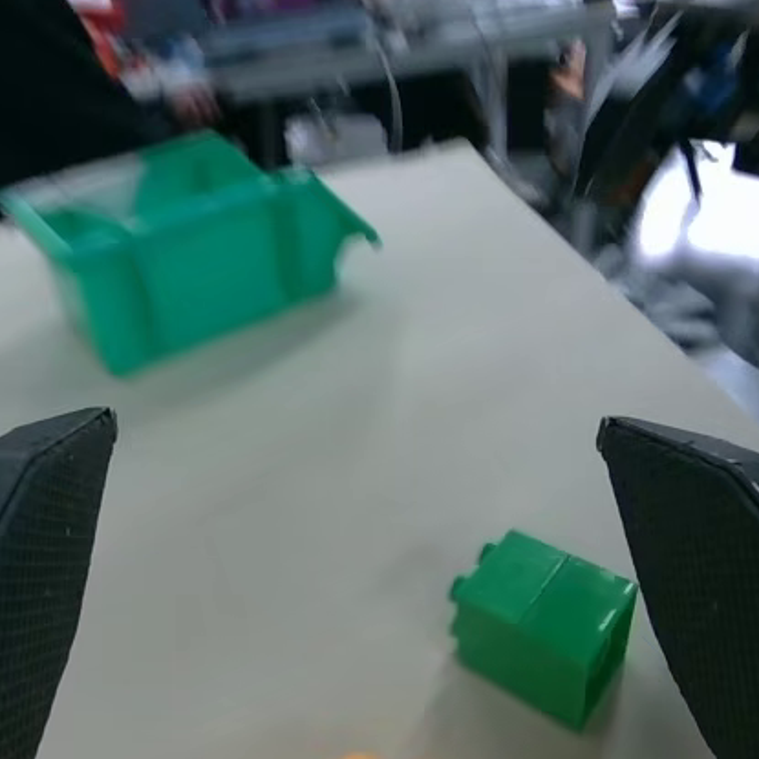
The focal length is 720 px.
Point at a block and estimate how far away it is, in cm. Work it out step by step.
Position in the image: (544, 626)
Edge pixels: (464, 574), (619, 665)
Span in pixels = √((619 − 464)² + (665 − 574)²) = 180 px
Real span ≈ 4.8 cm
Distance = focal length × real span ÷ span in pixels = 720 × 4.8 ÷ 180 = 19.2 cm
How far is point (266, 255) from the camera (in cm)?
38.3
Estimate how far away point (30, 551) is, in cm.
7.1
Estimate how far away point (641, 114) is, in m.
0.203
